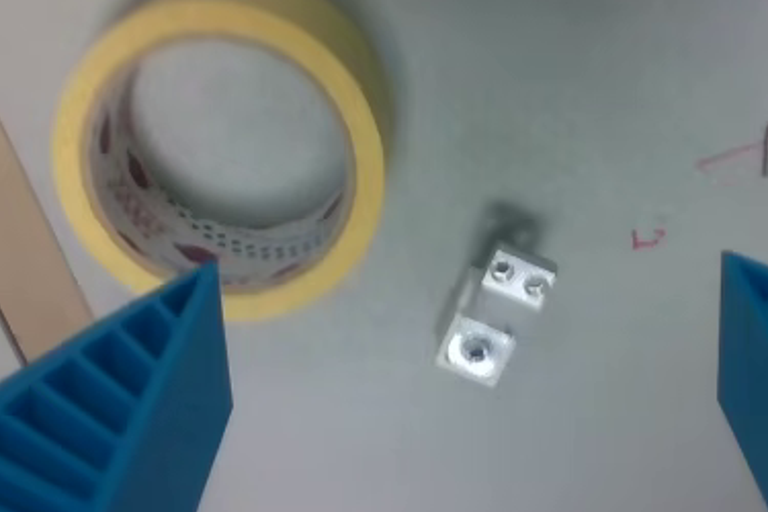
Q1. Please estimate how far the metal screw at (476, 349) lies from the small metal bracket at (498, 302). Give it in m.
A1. 0.022

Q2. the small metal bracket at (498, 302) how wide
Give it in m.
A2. 0.026

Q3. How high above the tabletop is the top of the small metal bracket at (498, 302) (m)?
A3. 0.031

